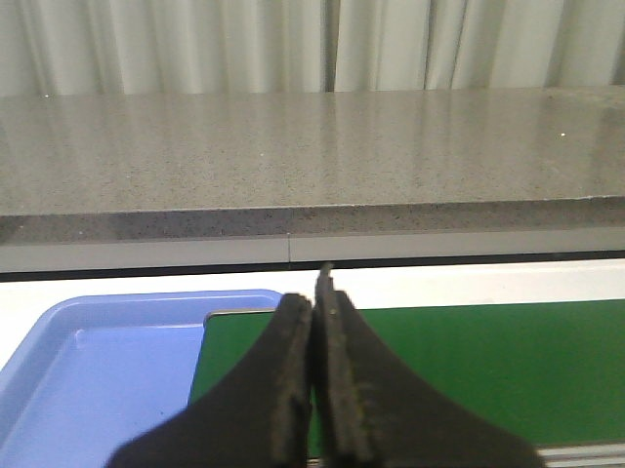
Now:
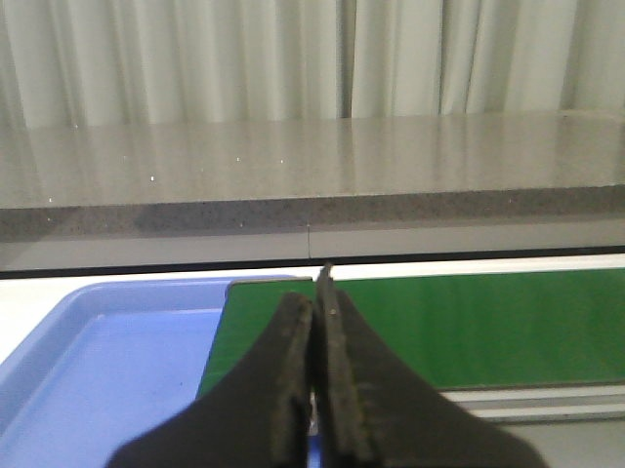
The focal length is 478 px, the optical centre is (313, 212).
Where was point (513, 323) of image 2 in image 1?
[483, 369]
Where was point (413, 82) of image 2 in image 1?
[399, 55]
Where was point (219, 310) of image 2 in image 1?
[199, 330]
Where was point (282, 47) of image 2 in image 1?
[263, 15]
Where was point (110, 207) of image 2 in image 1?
[85, 215]
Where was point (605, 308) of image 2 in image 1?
[571, 352]
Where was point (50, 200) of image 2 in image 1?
[22, 206]
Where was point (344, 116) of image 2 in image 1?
[327, 89]
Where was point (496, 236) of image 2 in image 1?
[473, 243]
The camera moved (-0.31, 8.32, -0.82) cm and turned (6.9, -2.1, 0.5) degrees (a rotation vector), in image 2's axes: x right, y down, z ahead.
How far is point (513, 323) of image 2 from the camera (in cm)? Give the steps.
Match in image 1: (483, 369)
Lens distortion: small
Corrected for the turn = (483, 369) rotated by (-6.9, 2.1, -0.5) degrees = (514, 437)
Parallax in y = 437 − 323 = 114 px
Pixels from centre = 437 − 212 = 225 px
Depth = (focal length × move down − pixels from centre × move ahead) ÷ parallax = (478 × 8.32 − 225 × (-0.82)) ÷ 114 = (3976.96 − (-184.5)) ÷ 114 = 4161.46 ÷ 114 = 36.5 cm
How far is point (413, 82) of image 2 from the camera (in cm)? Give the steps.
Match in image 1: (399, 55)
Lens distortion: small
Corrected for the turn = (399, 55) rotated by (-6.9, 2.1, -0.5) degrees = (413, 115)
Parallax in y = 115 − 82 = 33 px
Pixels from centre = 115 − 212 = -97 px
Depth = (focal length × move down − pixels from centre × move ahead) ÷ parallax = (478 × 8.32 − (-97) × (-0.82)) ÷ 33 = (3976.96 − 79.54) ÷ 33 = 3897.42 ÷ 33 = 118.1 cm
